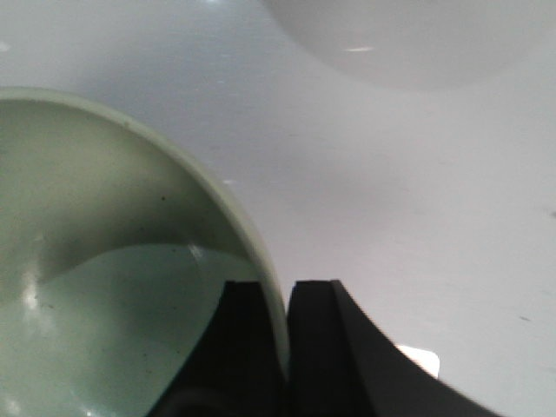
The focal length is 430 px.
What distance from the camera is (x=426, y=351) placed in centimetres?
22.4

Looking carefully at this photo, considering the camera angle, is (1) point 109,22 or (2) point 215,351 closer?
(2) point 215,351

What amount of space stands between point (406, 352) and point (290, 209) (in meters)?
0.095

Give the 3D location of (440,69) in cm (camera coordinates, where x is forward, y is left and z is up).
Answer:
(23.1, -8.9, 6.9)

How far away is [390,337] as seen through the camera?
22.5 centimetres

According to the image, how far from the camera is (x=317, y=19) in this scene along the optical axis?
0.779 ft

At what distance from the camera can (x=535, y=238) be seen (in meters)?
0.222

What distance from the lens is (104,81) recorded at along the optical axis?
24.7 centimetres

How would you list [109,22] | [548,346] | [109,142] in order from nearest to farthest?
[109,142] → [548,346] → [109,22]

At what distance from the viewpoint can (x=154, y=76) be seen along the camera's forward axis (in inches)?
9.63

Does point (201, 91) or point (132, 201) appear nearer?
point (132, 201)

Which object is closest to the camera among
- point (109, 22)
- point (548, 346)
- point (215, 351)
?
point (215, 351)

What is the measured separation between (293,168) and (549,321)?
0.152m

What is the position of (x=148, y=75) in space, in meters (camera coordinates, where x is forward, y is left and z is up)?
(0.245, 0.072, 0.070)

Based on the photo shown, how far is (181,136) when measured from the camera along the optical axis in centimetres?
24.2

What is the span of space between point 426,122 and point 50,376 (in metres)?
0.206

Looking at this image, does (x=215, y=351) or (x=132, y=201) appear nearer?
(x=215, y=351)

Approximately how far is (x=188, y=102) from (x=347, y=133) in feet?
0.296

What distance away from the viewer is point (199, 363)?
8.3 centimetres

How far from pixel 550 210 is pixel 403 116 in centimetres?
8.9

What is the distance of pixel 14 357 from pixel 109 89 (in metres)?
0.153

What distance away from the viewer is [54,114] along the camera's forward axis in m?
0.138

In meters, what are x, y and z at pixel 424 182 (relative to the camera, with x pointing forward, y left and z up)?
(0.228, -0.079, 0.008)
